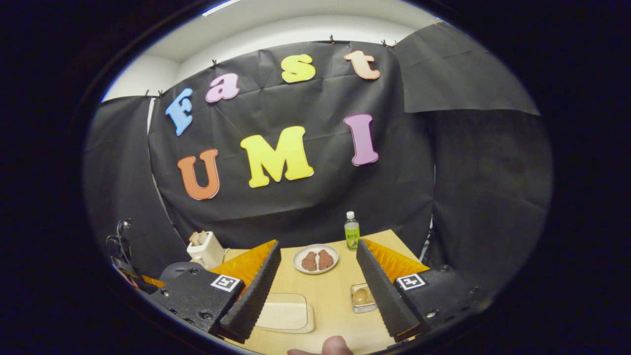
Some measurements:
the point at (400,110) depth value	79 centimetres
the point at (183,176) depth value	73 centimetres
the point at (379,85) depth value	76 centimetres
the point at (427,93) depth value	56 centimetres
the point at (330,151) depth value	82 centimetres
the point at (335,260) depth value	58 centimetres
